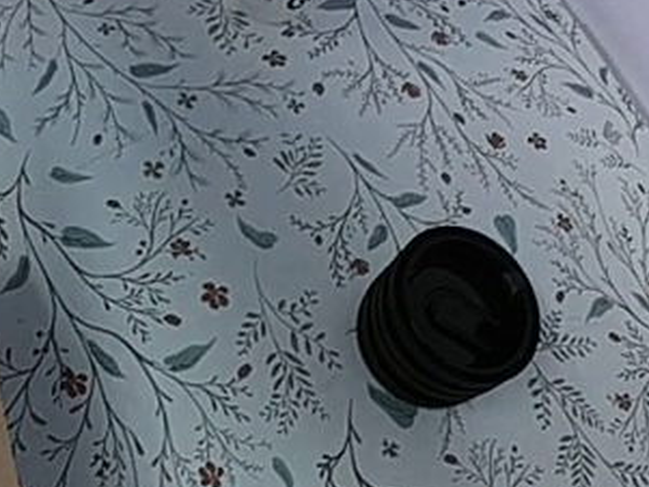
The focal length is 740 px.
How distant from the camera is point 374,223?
47.4 cm

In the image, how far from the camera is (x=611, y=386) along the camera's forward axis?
1.526 feet

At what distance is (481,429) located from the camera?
0.423 metres

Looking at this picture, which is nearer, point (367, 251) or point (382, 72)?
point (367, 251)

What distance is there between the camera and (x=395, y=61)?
0.559 m

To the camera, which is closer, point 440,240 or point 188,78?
point 440,240

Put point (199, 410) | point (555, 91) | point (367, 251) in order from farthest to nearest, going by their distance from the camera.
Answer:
point (555, 91), point (367, 251), point (199, 410)

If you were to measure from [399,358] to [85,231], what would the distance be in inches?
7.70

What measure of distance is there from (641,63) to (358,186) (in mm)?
345

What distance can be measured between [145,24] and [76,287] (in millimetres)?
216

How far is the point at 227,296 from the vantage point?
0.419 meters

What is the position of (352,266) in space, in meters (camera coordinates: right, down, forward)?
(0.017, 0.014, 0.453)

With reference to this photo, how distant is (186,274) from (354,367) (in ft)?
0.365

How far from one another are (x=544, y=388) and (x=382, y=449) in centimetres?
12.1

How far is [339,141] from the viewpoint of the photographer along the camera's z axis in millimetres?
501

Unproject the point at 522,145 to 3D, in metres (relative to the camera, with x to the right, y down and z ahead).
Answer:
(0.153, -0.076, 0.552)

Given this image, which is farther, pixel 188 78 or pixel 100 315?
pixel 188 78

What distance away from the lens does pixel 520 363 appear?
0.371 meters

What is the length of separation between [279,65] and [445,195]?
150mm

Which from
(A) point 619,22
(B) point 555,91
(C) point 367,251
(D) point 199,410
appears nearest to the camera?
(D) point 199,410

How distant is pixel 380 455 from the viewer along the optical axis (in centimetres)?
39.7

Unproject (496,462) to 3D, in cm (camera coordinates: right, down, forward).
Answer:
(10.3, 12.8, 41.5)

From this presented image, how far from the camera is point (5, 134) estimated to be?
431 mm
